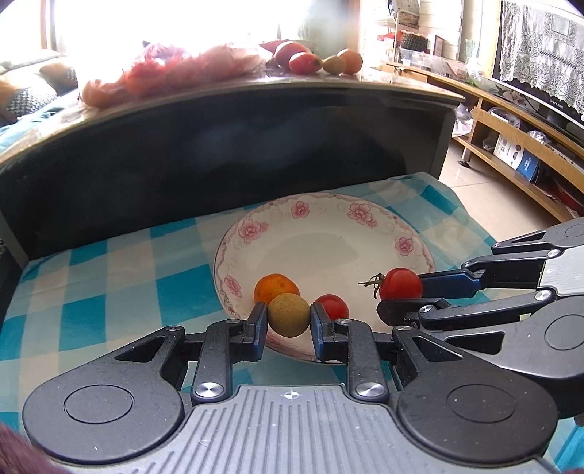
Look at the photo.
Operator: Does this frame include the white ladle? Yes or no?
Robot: No
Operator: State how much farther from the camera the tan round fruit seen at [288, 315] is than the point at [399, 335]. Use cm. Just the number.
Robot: 4.7
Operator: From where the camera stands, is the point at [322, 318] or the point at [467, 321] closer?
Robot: point at [467, 321]
